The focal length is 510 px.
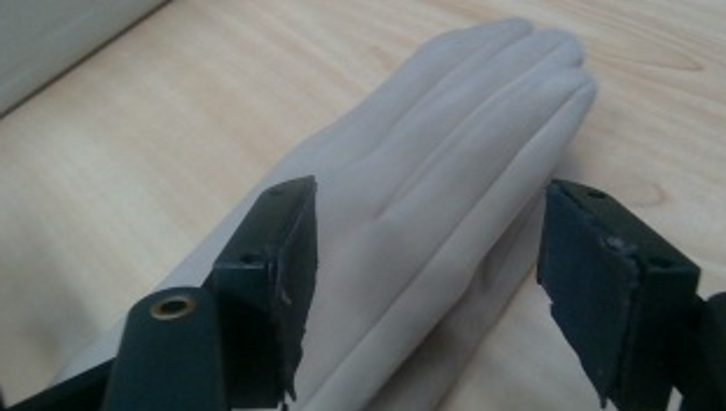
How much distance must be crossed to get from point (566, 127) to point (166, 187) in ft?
0.529

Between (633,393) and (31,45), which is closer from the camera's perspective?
(633,393)

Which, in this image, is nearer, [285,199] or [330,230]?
[285,199]

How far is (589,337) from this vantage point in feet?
0.272

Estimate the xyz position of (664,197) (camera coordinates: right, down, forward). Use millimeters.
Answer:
(101, -3, 166)

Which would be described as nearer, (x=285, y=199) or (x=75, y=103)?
(x=285, y=199)

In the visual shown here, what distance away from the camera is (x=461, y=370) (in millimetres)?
151

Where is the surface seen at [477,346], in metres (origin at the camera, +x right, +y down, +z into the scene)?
(0.035, 0.043, 0.154)

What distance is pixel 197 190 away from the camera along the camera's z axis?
0.697ft

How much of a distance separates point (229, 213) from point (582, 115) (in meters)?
0.126

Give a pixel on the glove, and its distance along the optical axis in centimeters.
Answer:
[435, 185], 14.2 centimeters

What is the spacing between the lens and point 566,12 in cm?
22.3

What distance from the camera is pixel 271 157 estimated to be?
214 mm

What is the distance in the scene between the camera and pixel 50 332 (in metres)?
0.191

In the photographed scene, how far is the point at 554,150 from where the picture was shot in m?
0.131

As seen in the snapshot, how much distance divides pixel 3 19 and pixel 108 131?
72mm

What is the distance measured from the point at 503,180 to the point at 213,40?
0.196 metres

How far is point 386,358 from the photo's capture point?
0.443 feet
